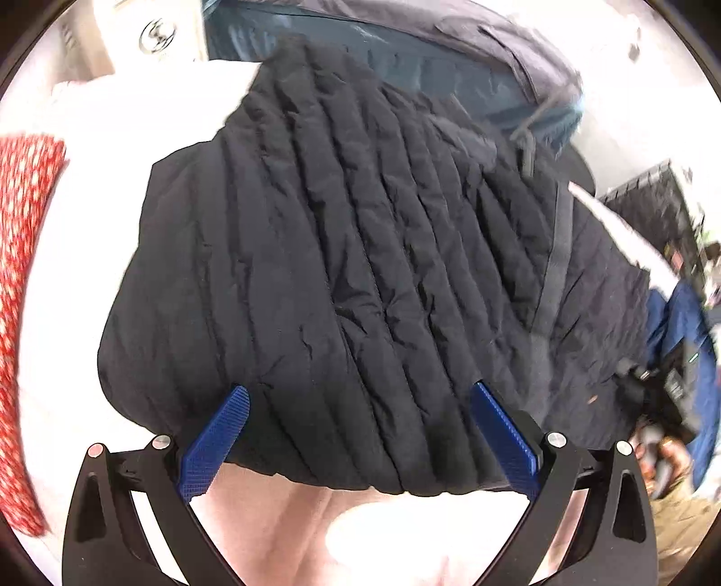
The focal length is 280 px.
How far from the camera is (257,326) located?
141 mm

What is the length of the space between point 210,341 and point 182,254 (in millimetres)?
53

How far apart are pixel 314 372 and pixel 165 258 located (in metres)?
0.111

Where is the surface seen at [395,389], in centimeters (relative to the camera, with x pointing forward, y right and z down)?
(14.9, 2.0, 4.8)

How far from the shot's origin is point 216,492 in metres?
0.179

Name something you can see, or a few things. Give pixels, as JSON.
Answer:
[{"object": "red spotted cloth", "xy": [22, 280]}, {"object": "black quilted puffer jacket", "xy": [342, 252]}, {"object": "grey garment", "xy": [466, 25]}]

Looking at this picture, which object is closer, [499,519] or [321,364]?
[321,364]

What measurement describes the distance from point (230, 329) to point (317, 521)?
205 millimetres

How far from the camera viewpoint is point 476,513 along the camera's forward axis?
0.747ft

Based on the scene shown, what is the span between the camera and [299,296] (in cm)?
14.8

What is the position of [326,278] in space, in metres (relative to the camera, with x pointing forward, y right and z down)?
(0.152, -0.019, -0.014)

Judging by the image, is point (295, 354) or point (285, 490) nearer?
point (295, 354)

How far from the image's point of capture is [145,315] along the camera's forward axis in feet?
0.403

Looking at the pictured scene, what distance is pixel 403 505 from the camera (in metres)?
0.215

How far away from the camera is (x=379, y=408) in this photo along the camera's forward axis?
0.491ft

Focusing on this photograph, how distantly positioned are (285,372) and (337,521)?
0.592 feet

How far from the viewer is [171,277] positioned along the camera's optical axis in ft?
0.428

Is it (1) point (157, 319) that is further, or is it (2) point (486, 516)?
(2) point (486, 516)
